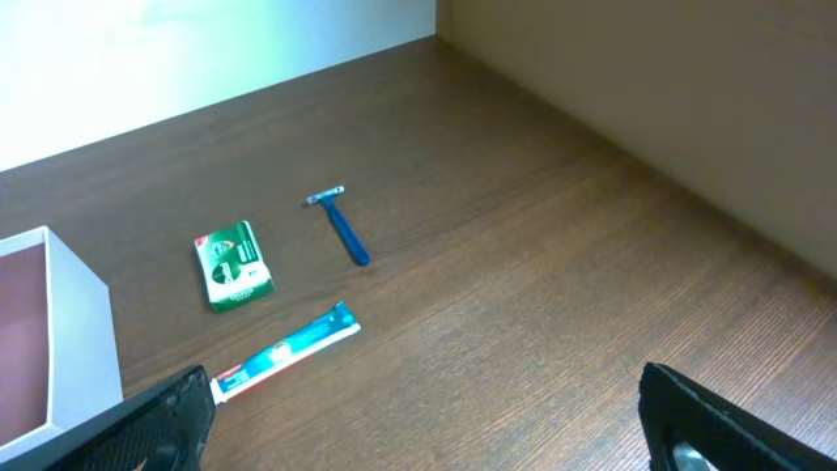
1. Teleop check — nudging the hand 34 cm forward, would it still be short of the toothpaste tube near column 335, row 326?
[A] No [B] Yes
A
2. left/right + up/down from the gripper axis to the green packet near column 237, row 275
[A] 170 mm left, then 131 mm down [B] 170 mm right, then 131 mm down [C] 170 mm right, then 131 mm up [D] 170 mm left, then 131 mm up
A
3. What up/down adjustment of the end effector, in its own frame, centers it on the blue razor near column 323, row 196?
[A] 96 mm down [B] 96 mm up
A
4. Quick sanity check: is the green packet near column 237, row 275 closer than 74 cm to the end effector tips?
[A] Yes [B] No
A
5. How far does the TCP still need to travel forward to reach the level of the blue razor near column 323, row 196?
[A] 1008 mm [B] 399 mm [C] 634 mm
B
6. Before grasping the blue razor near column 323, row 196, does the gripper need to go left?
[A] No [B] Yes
B
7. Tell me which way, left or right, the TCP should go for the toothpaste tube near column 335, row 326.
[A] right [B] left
B
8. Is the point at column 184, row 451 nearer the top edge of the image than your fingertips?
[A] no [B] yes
A
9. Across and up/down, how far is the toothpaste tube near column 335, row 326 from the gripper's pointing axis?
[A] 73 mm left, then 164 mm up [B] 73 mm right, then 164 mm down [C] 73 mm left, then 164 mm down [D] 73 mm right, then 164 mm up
C
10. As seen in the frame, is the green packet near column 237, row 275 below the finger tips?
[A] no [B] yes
A
